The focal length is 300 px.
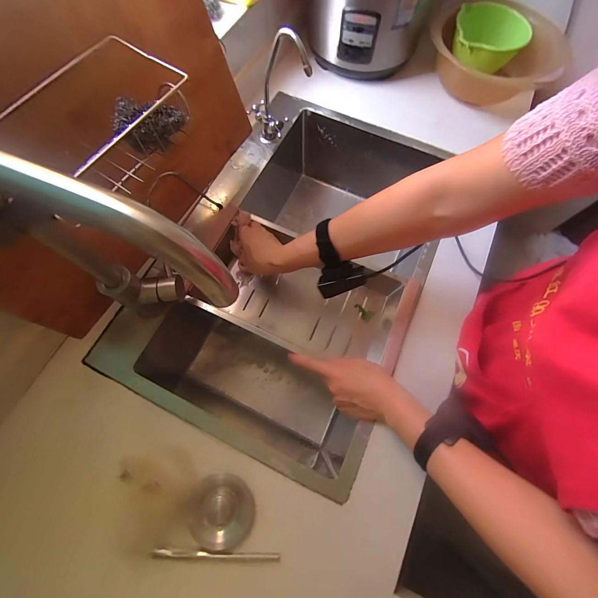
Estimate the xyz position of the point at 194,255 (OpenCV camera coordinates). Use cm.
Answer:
(-6.0, -2.5, 17.0)

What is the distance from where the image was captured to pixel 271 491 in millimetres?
430

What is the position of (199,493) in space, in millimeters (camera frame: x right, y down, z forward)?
(-130, 253, 403)

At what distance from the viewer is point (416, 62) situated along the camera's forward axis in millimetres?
642

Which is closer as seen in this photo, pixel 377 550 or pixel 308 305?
pixel 377 550

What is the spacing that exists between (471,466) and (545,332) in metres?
0.156

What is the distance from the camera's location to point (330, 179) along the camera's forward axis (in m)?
0.811

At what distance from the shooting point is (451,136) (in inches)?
26.35

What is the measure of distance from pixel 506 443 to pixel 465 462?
0.089 m

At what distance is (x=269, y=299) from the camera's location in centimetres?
58.0

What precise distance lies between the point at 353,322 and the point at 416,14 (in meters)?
0.628

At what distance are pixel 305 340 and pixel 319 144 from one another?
1.634 feet

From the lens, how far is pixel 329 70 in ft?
2.248

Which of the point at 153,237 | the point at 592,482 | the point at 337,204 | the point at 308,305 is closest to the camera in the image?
the point at 153,237

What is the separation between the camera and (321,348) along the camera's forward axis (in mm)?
541

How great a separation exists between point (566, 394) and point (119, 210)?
0.339m

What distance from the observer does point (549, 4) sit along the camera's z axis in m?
0.756

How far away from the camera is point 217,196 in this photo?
579mm

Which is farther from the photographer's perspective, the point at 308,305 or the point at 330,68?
the point at 330,68

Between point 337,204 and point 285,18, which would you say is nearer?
point 285,18

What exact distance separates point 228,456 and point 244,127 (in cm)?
56.1

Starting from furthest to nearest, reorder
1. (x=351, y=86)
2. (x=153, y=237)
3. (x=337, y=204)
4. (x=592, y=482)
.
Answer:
(x=337, y=204) → (x=351, y=86) → (x=592, y=482) → (x=153, y=237)

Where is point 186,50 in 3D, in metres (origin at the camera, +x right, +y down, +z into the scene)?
(-0.154, -0.340, 0.392)
